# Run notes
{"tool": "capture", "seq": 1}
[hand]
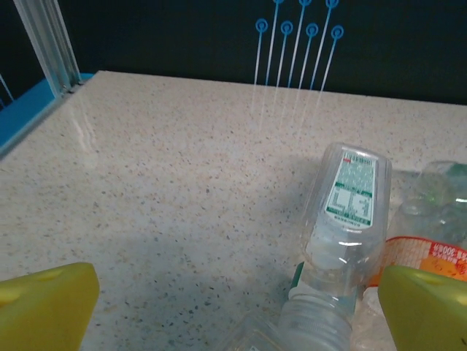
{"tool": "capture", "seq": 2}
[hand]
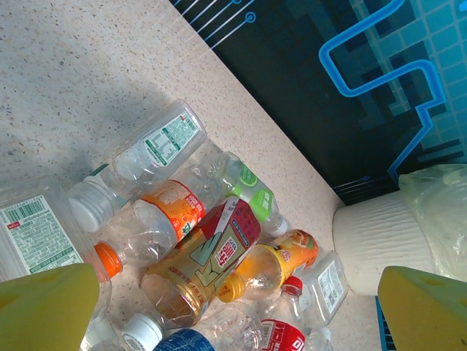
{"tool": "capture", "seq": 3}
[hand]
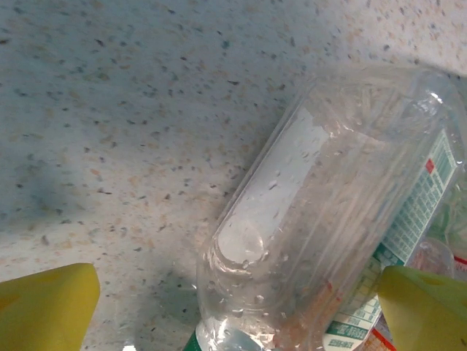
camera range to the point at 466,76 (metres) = 0.18
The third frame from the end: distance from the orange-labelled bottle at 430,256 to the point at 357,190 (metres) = 0.06
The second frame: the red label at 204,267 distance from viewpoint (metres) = 0.26
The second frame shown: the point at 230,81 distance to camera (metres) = 0.52
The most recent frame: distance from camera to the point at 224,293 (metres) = 0.13
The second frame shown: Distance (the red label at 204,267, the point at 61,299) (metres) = 0.19
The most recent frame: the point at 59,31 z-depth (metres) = 0.10
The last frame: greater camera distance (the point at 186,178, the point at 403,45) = point at 403,45
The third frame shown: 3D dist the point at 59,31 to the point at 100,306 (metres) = 0.11
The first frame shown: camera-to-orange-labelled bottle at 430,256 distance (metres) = 0.17
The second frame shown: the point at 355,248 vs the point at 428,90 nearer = point at 428,90
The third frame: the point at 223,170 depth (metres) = 0.13
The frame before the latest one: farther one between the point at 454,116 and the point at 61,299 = point at 454,116
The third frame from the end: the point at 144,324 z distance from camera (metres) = 0.19
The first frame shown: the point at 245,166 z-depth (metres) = 0.31
